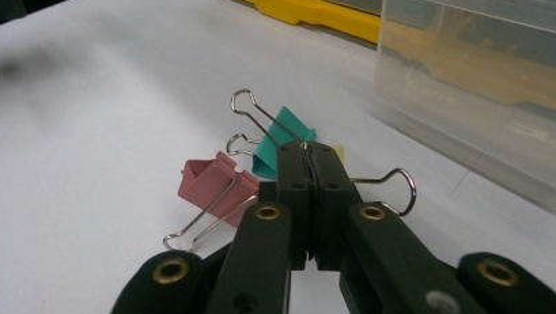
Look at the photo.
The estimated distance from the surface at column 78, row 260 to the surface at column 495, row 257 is 7.2 inches.
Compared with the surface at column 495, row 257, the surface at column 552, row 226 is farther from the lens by 3.0 inches.
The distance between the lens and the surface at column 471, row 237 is 5.5 inches.
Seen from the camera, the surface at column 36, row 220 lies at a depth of 6.9 inches.
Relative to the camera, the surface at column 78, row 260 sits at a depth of 6.2 inches.
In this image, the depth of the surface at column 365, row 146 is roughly 7.2 inches.
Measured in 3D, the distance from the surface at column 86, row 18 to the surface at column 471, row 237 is 17.5 inches.
